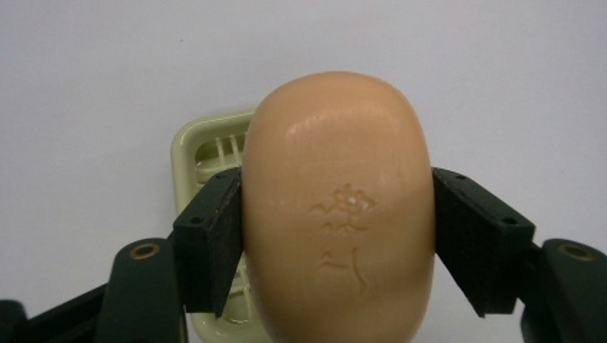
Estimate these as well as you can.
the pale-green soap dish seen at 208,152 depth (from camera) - 0.187 m.
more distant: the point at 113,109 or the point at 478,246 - The point at 113,109.
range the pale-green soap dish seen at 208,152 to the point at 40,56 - 0.154 m.
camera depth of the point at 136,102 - 0.213 m.
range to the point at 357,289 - 0.079 m.
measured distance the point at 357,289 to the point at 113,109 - 0.207 m.
